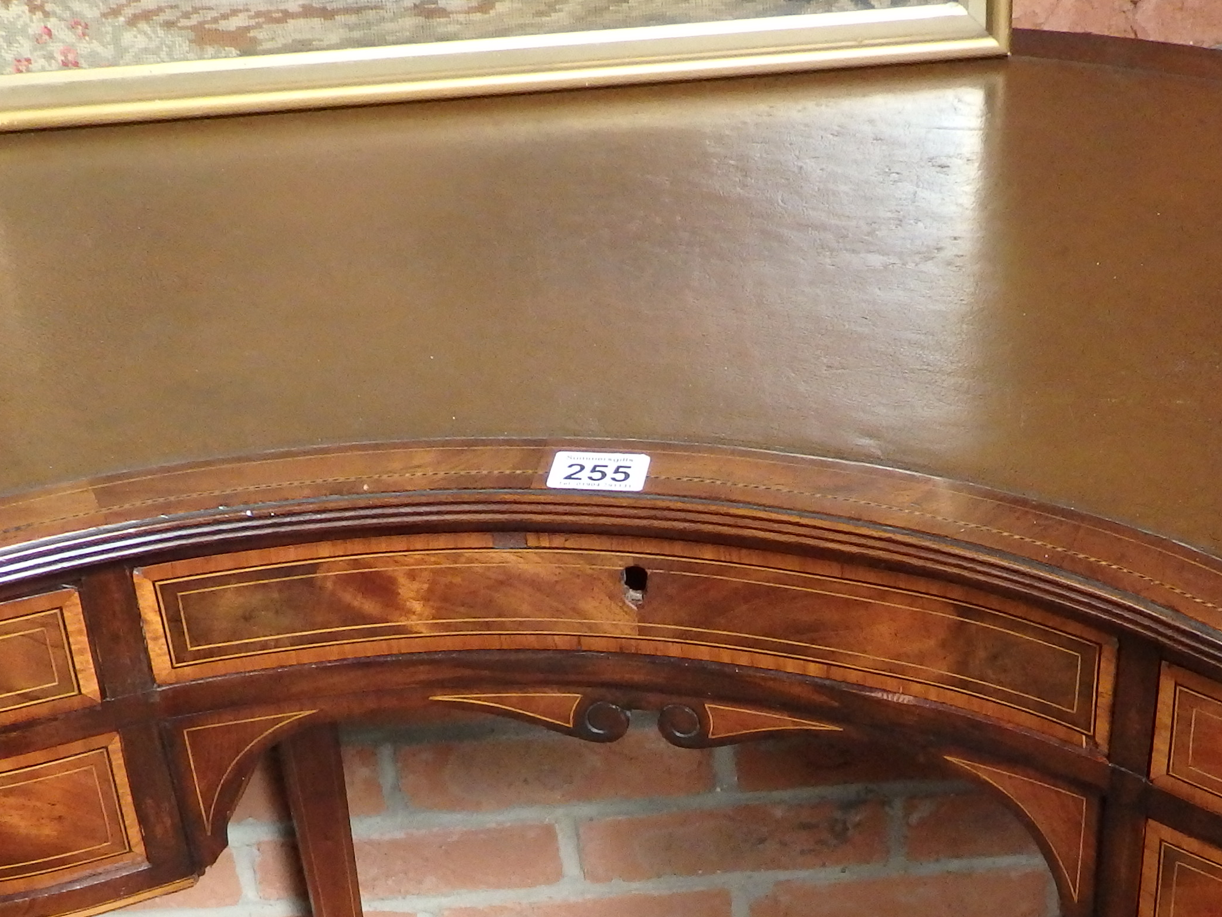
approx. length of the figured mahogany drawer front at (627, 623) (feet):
1.6
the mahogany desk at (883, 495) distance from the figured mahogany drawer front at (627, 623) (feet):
0.5
